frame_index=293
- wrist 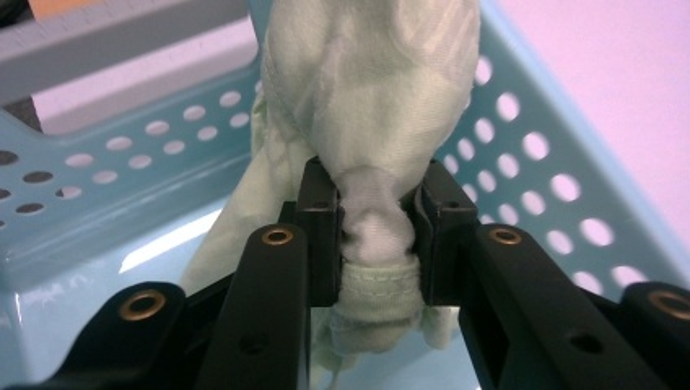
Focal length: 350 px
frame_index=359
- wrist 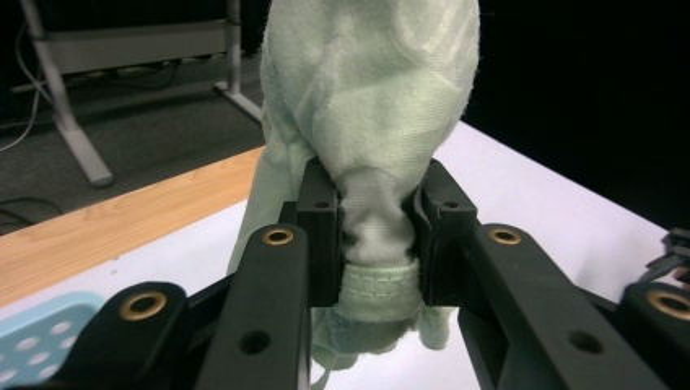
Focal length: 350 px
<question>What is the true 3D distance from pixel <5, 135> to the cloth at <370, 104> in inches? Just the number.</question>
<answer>77.5</answer>
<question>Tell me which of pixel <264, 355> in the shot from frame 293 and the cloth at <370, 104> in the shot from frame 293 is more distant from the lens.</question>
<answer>cloth at <370, 104> in the shot from frame 293</answer>
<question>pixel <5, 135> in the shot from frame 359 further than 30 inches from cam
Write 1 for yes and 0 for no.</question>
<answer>1</answer>
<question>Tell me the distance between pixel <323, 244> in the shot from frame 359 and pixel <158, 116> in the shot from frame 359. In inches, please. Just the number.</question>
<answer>75.8</answer>
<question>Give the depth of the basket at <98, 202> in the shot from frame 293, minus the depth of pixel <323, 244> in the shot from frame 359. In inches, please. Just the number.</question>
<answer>2.9</answer>
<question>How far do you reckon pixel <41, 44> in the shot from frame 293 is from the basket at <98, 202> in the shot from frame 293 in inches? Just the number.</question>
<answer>3.2</answer>
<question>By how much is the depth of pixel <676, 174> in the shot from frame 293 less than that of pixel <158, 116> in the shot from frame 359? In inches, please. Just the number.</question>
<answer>60.4</answer>
